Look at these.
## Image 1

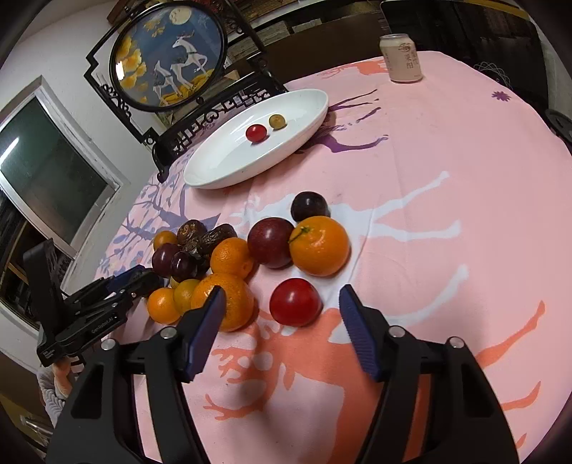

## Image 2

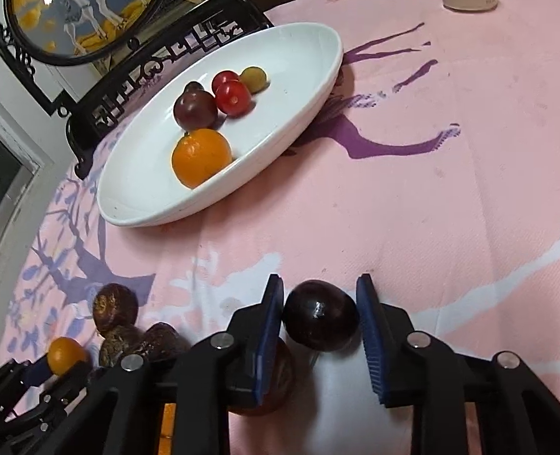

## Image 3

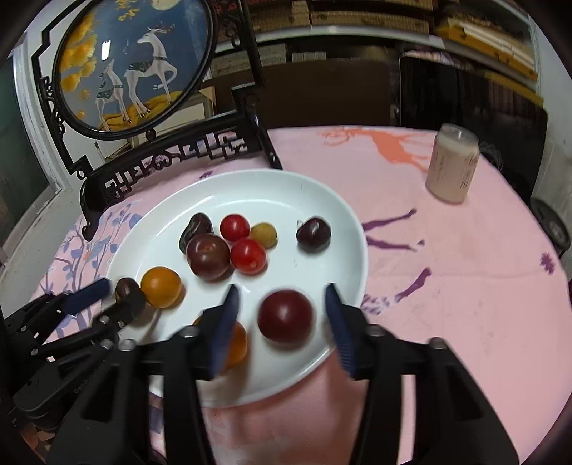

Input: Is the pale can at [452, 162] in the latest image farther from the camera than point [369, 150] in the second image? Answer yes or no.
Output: yes
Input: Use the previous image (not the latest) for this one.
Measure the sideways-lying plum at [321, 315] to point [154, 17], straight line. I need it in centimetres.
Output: 136.6
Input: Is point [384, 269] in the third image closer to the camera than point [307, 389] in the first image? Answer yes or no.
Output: no
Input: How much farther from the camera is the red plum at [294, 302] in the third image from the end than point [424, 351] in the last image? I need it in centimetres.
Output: 5.9
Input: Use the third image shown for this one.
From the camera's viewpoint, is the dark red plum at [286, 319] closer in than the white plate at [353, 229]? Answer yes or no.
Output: yes
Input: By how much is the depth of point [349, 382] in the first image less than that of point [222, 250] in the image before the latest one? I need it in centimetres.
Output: 7.9
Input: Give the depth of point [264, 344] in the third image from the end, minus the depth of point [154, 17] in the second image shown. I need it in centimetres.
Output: -82.7
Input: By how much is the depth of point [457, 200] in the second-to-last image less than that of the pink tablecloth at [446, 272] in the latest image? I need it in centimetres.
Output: 3.9
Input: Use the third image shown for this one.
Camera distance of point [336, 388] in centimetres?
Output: 11.9
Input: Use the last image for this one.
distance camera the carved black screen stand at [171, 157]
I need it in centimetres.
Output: 33.3
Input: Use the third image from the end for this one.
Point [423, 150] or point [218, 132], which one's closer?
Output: point [423, 150]
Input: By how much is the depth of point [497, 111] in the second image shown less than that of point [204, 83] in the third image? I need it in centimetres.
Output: 73.5
